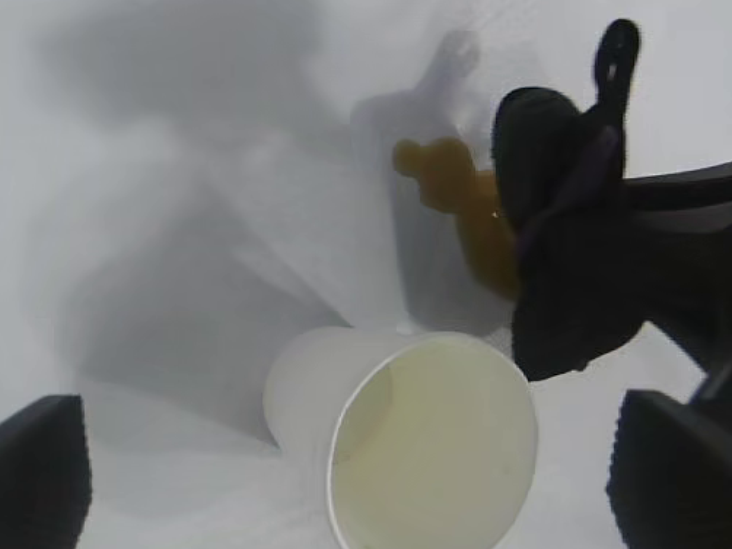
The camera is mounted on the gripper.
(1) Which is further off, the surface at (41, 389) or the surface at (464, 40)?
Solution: surface at (464, 40)
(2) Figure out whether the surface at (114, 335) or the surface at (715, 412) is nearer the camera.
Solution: surface at (715, 412)
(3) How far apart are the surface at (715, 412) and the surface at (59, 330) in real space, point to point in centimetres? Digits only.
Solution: 18.3
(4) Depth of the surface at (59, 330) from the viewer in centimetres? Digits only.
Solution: 22.9
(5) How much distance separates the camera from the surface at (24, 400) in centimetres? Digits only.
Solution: 22.7
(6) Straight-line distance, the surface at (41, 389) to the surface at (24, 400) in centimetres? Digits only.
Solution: 0.6
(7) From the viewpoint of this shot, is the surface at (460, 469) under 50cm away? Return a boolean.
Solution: True
